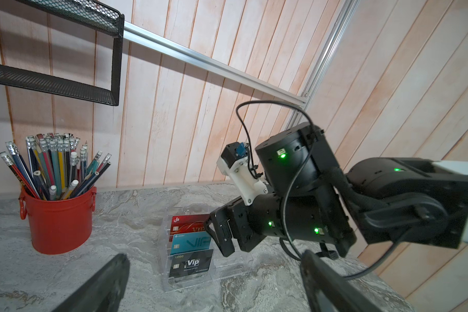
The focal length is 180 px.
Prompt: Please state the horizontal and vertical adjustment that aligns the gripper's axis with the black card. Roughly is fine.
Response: 5 cm to the left, then 23 cm down

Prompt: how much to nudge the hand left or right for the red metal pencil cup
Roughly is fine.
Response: 25 cm to the left

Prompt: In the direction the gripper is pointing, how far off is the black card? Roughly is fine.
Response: about 15 cm

